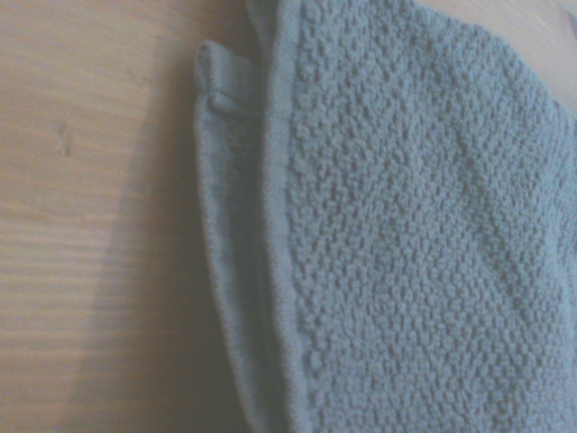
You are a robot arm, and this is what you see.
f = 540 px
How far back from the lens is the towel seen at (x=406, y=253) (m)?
about 0.152 meters
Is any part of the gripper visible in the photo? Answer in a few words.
No, none is visible.
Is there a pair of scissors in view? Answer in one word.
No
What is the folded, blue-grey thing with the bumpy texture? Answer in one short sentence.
It is a folded cloth, such as a towel.
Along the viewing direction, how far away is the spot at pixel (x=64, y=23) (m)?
about 0.114 meters
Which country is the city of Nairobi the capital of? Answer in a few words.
Kenya
